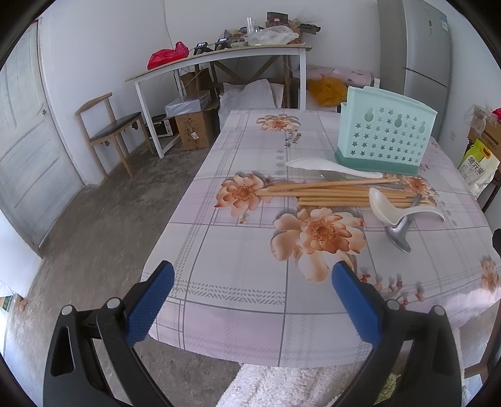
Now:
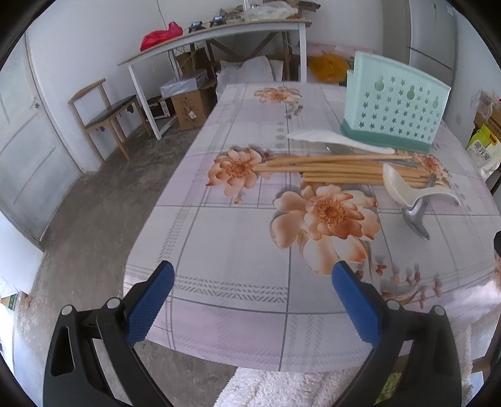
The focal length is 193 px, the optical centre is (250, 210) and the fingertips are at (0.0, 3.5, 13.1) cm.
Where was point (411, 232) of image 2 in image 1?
[393, 247]
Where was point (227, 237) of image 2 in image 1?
[234, 251]
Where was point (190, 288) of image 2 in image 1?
[202, 293]
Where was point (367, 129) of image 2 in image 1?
[358, 156]
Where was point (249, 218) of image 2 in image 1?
[252, 235]
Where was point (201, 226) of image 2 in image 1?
[211, 242]
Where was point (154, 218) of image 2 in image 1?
[168, 233]
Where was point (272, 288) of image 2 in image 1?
[272, 293]
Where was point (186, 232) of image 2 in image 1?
[198, 247]
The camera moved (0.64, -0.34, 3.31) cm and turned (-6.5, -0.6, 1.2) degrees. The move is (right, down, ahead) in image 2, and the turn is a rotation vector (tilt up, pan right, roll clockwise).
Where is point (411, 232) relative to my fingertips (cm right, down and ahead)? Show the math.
In image 1: (393, 247)
Lens distortion: too large to triangulate
Estimated depth: about 15.2 cm
Right of the camera: about 17.1 cm
Down from the camera: about 2.4 cm
Offset = (right, down, depth) - fingertips = (17.1, 2.4, 15.2) - (0.0, 3.5, 13.1) = (17.1, -1.1, 2.1) cm
Between the fingers? no
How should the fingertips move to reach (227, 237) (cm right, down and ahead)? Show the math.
In image 1: (234, 251)
Lens distortion: small
Corrected for the turn = (234, 251) rotated by (6.5, 0.6, -1.2) degrees = (237, 229)
Shift in x = 237 - 227 = 10 px
Pixels from centre = 237 - 250 = -13 px
Depth = (focal length * move right - pixels from centre * move ahead) / shift = (193 * 0.64 - (-13) * 3.31) / 10 = (123.52 - (-43.03)) / 10 = 166.55 / 10 = 16.7 cm
Right of the camera = (x - centre x) * depth / focal length = (227 - 250) * 16.7 / 193 = -2.0 cm
Down from the camera = (y - centre y) * depth / focal length = (237 - 210) * 16.7 / 193 = 2.3 cm
Offset = (right, down, depth) - fingertips = (-2.0, 2.3, 16.7) - (0.0, 3.5, 13.1) = (-2.0, -1.2, 3.6) cm
Between the fingers? no
